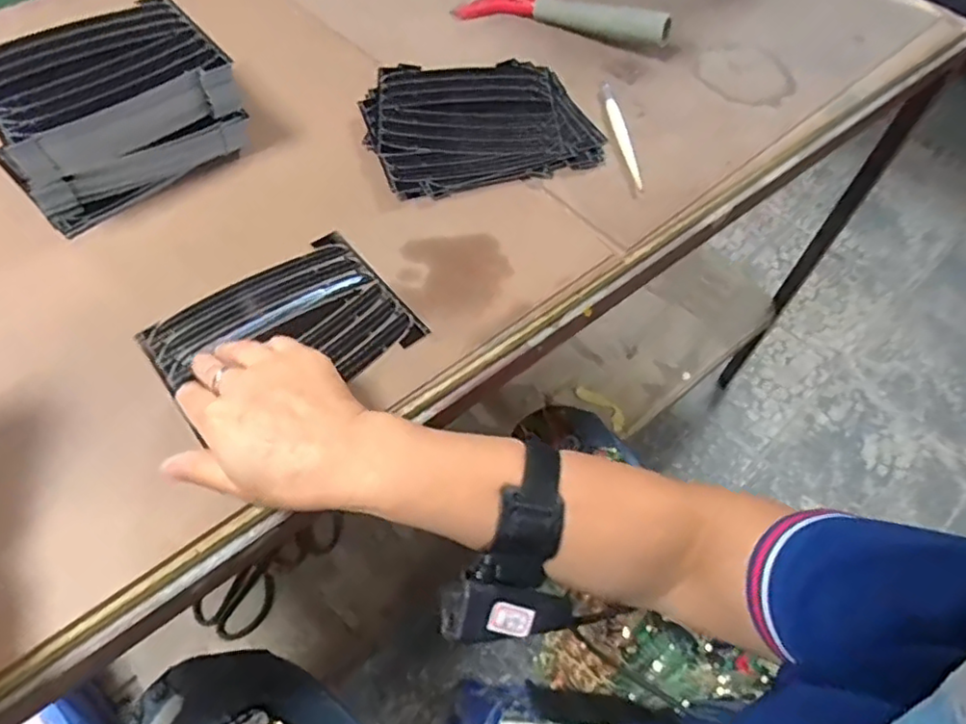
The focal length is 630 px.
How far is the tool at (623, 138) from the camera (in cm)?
54.6
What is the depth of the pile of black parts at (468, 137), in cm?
54.7
